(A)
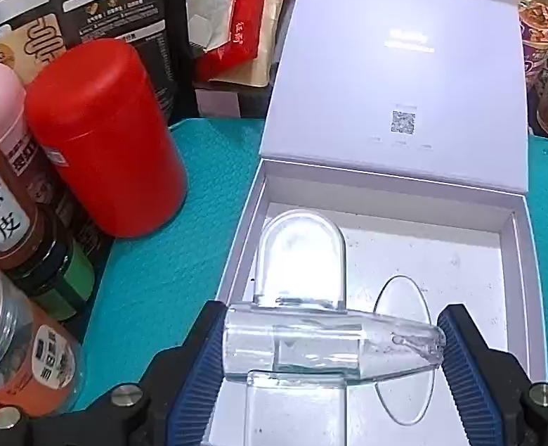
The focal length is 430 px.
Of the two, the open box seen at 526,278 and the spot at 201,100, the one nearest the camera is the open box seen at 526,278.
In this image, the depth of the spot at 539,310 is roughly 25.6 cm.
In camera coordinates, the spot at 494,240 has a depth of 34.8 cm.
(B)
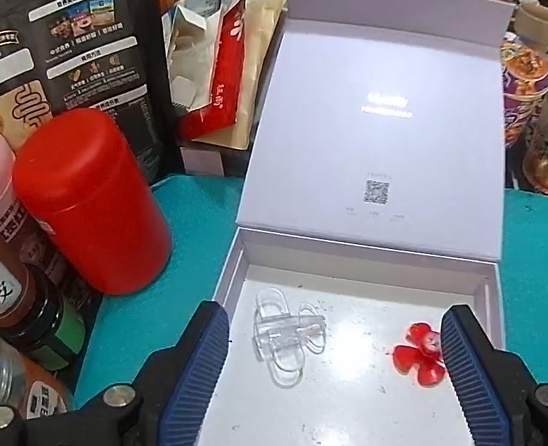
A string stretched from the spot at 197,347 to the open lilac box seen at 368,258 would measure 28.0 cm.
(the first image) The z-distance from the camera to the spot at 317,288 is 11.5 cm.
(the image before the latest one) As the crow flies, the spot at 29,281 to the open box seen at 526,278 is 37.2 cm.
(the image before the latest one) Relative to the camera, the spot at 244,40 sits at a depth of 37.5 cm.
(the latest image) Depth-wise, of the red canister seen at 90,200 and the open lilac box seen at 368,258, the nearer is the red canister.
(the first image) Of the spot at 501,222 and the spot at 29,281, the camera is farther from the spot at 501,222.
